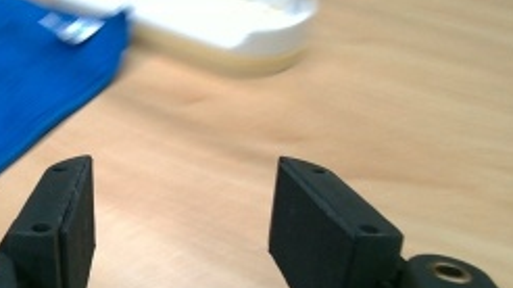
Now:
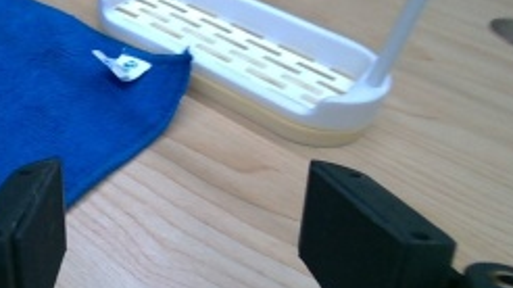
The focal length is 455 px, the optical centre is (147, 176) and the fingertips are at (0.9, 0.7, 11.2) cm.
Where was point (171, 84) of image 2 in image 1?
[116, 40]
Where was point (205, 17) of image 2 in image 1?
out of view
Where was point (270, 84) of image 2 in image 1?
[205, 26]
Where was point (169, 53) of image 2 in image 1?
[113, 13]
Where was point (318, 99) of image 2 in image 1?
[247, 31]
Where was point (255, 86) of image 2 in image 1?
[191, 29]
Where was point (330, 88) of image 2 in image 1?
[260, 21]
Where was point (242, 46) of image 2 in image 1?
out of view
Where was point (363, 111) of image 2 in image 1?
[291, 36]
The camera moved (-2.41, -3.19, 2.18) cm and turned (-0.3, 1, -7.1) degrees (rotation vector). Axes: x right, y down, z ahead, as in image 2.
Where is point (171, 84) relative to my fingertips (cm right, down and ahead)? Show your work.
Same point in image 1: (116, 40)
Lens distortion: small
Without the rotation = (116, 40) rotated by (0.3, -1, 7.1) degrees = (125, 34)
Parallax in y = 34 - 84 = -50 px
Pixels from centre = 34 - 176 = -142 px
Depth = (focal length * move down - pixels from centre * move ahead) / parallax = (455 * (-3.19) - (-142) * 2.18) / (-50) = (-1451.45 - (-309.56)) / (-50) = -1141.89 / (-50) = 22.8 cm
Right of the camera = (x - centre x) * depth / focal length = (171 - 147) * 22.8 / 455 = 1.2 cm
Down from the camera = (y - centre y) * depth / focal length = (84 - 176) * 22.8 / 455 = -4.6 cm
From the fingertips = (right, down, depth) - fingertips = (1.2, -4.6, 22.8) - (0.9, 0.7, 11.2) = (0.3, -5.3, 11.6) cm
Between the fingers? no
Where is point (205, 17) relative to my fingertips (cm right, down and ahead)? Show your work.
Same point in image 1: out of view, so can't triangulate
Estimated depth ~ 26.6 cm
Right of the camera = (x - centre x) * depth / focal length = (205 - 147) * 26.6 / 455 = 3.4 cm
Down from the camera = (y - centre y) * depth / focal length = (17 - 176) * 26.6 / 455 = -9.3 cm
From the fingertips = (right, down, depth) - fingertips = (3.4, -9.3, 26.6) - (0.9, 0.7, 11.2) = (2.5, -10.0, 15.4) cm
Between the fingers? no
